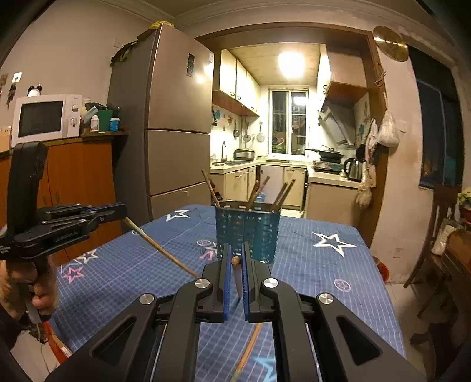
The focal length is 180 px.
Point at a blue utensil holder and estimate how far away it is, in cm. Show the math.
Pixel: (238, 226)
Endpoints: (216, 228), (277, 234)
Apparent span = sqrt((277 - 216)^2 + (234 - 228)^2) = 61 px
Actual span ≈ 14.2 cm
Distance = focal length * actual span / apparent span = 180 * 14.2 / 61 = 41.9 cm
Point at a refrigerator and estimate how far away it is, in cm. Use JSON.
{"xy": [161, 88], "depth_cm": 77.5}
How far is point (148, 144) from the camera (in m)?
0.803
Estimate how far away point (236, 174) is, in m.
2.020
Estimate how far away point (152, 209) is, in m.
0.892
